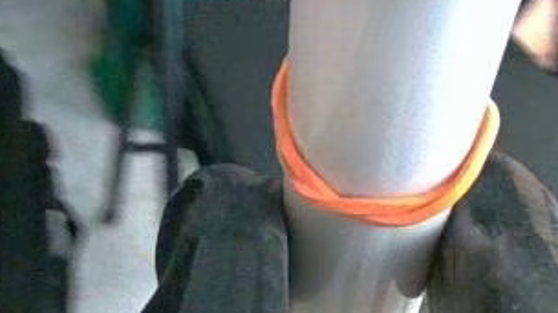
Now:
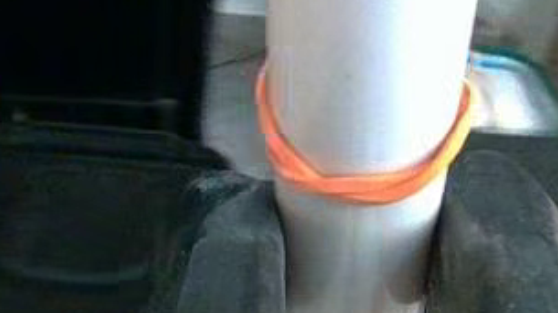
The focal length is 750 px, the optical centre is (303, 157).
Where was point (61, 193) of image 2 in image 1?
out of view
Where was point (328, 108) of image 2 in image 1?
moved
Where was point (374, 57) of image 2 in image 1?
moved
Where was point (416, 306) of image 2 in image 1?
on the gripper
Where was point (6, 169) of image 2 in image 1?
out of view
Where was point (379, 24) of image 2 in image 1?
moved
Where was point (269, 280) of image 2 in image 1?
on the gripper
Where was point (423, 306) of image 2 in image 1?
on the gripper
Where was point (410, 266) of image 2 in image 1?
on the gripper
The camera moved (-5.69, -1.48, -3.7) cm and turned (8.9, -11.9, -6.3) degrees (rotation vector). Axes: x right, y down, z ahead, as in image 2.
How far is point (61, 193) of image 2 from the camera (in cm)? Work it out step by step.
Same point in image 1: out of view, so can't triangulate
Estimated depth ≈ 82.5 cm
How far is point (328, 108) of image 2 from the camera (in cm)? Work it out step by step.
Same point in image 1: it moved, so can't triangulate
Estimated depth ≈ 7.4 cm
